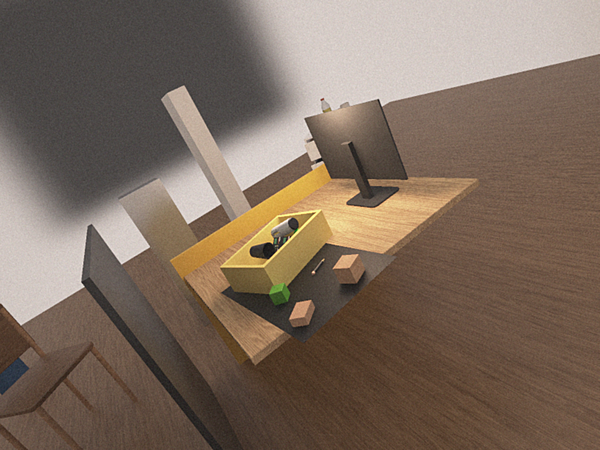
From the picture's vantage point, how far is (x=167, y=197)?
245.3cm

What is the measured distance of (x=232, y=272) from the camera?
1.45 metres

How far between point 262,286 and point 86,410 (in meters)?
1.85

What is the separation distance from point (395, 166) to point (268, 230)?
590 mm

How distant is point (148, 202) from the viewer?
7.881 feet

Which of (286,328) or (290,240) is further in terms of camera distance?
(290,240)

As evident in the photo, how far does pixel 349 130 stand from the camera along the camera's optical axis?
1.61m

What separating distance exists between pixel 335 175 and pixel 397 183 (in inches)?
11.96

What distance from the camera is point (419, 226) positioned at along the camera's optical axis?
1341 millimetres

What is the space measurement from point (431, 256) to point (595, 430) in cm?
119.4

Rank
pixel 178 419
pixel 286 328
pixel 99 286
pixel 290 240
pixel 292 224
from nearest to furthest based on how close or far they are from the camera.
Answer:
pixel 99 286 → pixel 286 328 → pixel 290 240 → pixel 292 224 → pixel 178 419

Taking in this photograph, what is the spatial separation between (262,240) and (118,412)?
1500 mm

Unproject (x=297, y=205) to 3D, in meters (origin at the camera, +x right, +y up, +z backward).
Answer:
(-0.014, 0.105, -2.117)

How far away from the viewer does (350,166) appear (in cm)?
169.3

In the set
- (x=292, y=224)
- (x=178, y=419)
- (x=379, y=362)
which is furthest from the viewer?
(x=178, y=419)

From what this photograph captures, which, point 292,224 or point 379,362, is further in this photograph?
point 379,362

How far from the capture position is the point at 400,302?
78.53 inches

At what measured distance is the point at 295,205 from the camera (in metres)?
2.13

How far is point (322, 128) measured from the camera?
175.6cm

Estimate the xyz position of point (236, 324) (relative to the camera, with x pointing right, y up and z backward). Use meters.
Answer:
(-0.214, -0.335, -1.296)

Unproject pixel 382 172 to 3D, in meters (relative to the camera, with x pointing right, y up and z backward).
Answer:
(0.339, 0.215, -1.586)

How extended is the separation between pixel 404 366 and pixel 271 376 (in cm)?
68.2
